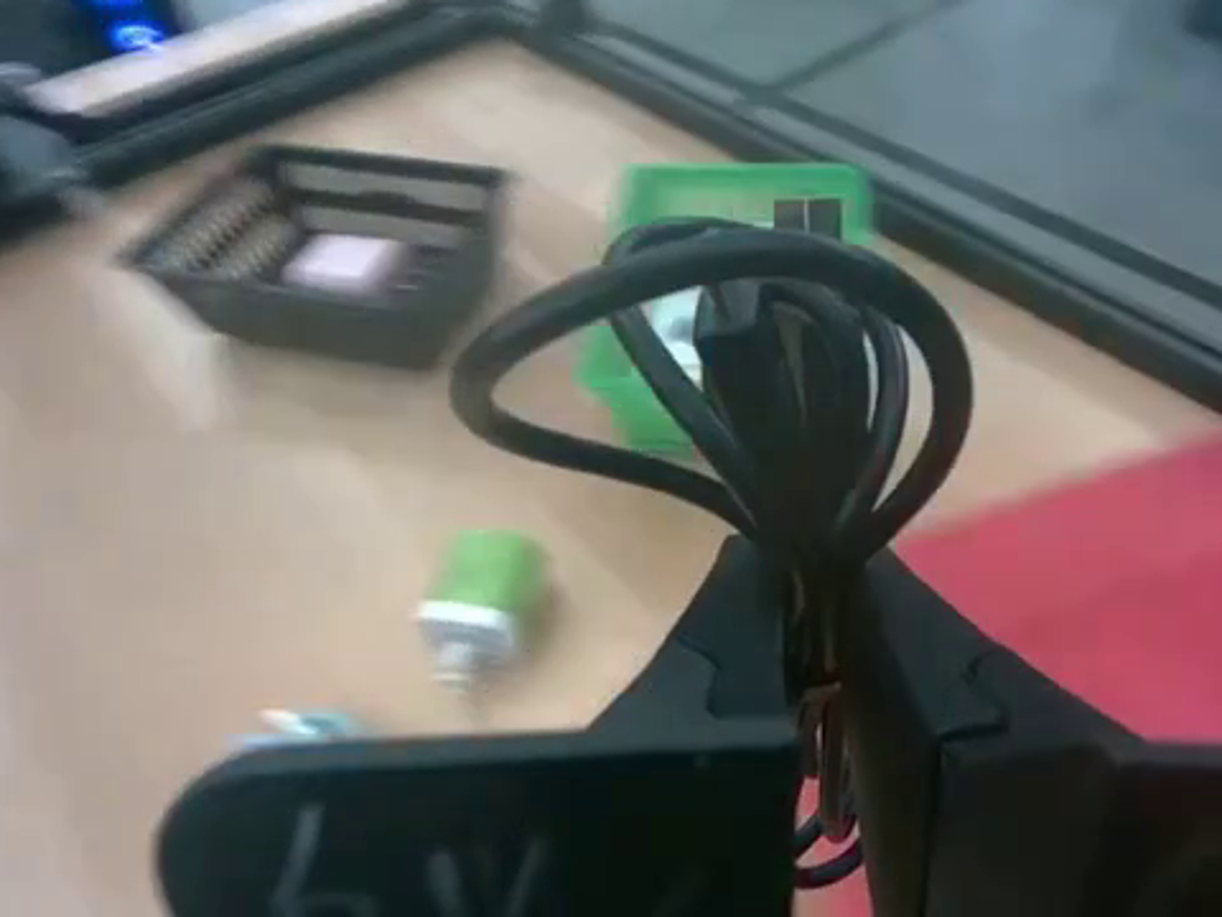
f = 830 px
[request] Seen through the back of a slide of this image, which side holds the black basket at pixel (x=301, y=192), left or right?
[reply] right
[request] A crop window starts centred on the image; to bring it closer to the black basket at pixel (x=301, y=192), should it slide right or left?
[reply] left
